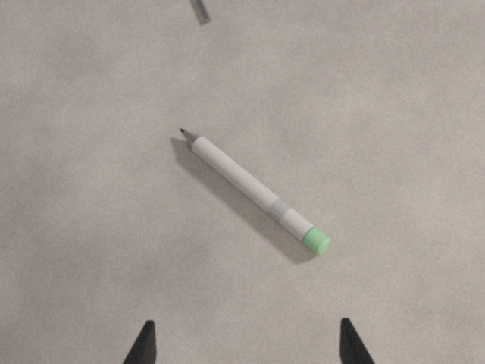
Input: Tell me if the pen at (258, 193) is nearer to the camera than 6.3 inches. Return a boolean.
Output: False
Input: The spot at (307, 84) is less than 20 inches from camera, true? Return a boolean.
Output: True
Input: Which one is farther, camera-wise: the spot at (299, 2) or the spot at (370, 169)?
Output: The spot at (299, 2).
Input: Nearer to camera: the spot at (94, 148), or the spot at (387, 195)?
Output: The spot at (387, 195).
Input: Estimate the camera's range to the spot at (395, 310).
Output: 10.0 inches.
